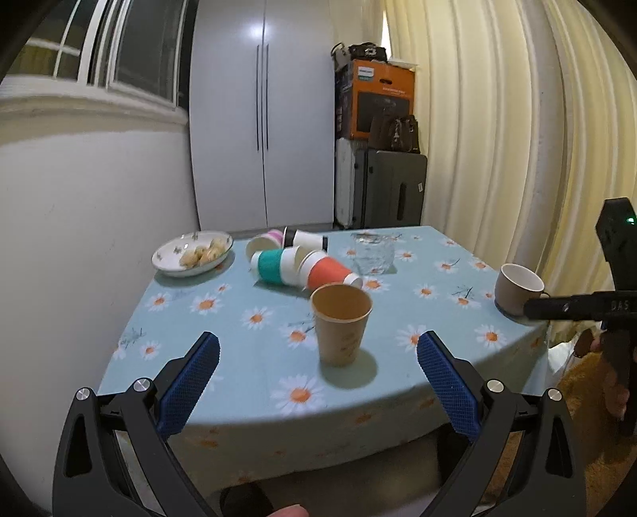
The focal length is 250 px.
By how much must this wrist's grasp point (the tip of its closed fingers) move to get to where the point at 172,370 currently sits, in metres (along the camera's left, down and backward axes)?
(0.054, 0.004, 0.058)

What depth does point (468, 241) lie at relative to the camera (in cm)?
109.9

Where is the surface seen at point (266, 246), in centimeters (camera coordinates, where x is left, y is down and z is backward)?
(10.4, -3.9, -47.4)

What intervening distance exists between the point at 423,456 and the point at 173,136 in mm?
1806

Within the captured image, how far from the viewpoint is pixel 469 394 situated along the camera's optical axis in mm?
62

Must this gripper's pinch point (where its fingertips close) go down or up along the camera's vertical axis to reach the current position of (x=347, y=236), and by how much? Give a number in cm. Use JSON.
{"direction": "up", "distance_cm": 11.5}

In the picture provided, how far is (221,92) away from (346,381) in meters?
1.735

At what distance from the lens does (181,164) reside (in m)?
1.271

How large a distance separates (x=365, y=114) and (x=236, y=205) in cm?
105.8

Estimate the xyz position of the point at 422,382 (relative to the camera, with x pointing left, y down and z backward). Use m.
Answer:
(-0.127, 0.143, -0.261)

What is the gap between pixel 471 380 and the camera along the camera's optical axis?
6.8 cm

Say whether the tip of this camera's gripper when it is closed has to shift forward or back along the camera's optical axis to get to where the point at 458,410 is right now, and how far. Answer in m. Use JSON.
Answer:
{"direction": "back", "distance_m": 0.066}

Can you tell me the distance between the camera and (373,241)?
19.15 inches

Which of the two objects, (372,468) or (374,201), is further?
(374,201)

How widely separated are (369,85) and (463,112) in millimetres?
587

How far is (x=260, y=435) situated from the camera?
8.99 inches

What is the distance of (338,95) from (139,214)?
4.708ft

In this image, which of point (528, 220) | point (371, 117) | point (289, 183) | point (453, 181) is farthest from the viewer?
point (289, 183)

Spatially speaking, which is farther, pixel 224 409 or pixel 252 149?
pixel 252 149

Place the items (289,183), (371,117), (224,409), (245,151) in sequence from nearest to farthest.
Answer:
(224,409) < (371,117) < (245,151) < (289,183)

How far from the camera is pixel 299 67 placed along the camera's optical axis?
4.104ft

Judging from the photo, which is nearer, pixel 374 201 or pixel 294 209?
pixel 374 201

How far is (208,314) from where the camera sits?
0.375 meters

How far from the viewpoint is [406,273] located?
19.45 inches

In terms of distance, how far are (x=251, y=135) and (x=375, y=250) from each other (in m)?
1.377

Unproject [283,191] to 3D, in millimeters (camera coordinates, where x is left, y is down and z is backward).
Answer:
(255, -532, -1667)

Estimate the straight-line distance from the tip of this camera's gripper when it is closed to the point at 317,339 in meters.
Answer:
0.164
